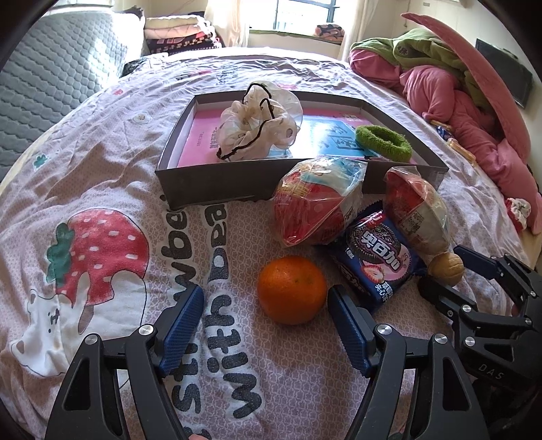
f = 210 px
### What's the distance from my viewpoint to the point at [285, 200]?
Roughly 11.5 cm from the viewpoint.

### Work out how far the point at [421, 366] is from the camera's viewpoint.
About 5.4 cm.

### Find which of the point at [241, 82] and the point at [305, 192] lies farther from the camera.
The point at [241, 82] sits farther back.

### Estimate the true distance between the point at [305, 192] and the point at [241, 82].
They're about 44.6 cm apart.

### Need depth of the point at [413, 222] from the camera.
Around 12.3 cm.

